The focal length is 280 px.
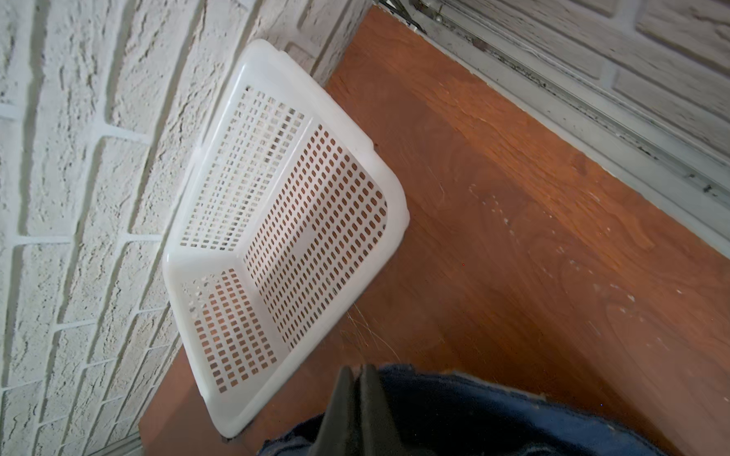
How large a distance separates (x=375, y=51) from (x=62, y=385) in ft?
2.42

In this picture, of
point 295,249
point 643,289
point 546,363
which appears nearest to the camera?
point 643,289

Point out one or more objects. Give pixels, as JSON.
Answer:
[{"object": "empty white mesh basket", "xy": [311, 221]}]

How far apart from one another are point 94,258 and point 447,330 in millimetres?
446

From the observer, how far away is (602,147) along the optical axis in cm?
24.5

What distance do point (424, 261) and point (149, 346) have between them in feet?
1.97

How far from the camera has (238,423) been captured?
0.972 feet

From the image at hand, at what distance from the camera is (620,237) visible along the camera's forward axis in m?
0.21

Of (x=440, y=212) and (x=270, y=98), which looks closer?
(x=440, y=212)

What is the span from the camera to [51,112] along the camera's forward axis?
231 millimetres

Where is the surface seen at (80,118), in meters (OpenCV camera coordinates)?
(-0.263, -0.095, 0.245)

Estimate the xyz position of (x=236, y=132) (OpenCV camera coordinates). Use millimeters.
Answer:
(-158, -110, 334)

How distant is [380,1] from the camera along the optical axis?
33.3 centimetres

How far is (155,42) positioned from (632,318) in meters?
0.44

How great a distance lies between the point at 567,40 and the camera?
218 mm

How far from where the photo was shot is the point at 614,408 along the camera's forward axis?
209mm

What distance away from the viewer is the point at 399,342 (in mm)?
306

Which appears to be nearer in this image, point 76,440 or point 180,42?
point 180,42
